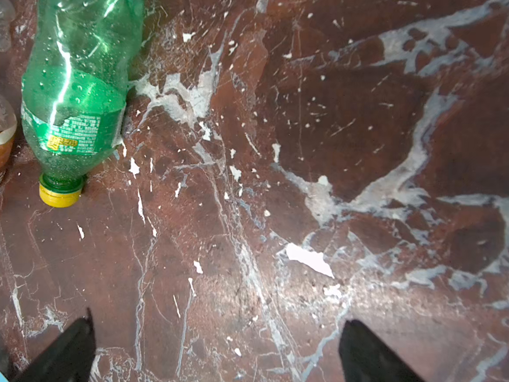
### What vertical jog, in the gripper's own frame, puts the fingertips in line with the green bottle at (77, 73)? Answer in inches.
Up by 2.2 inches

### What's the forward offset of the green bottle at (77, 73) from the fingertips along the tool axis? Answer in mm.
~107 millimetres

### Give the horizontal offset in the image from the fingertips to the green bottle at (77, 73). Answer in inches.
Left by 2.9 inches

